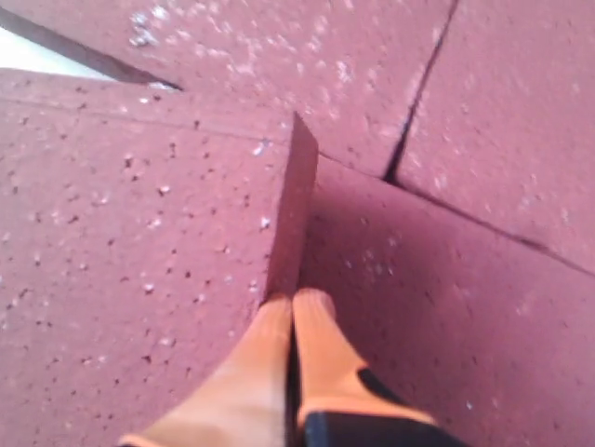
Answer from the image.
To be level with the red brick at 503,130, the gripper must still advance 0.089 m.
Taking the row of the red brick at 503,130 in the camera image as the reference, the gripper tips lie below it.
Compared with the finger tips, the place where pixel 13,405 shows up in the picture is lower.
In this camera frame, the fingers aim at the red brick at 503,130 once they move up.
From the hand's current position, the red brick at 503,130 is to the right.
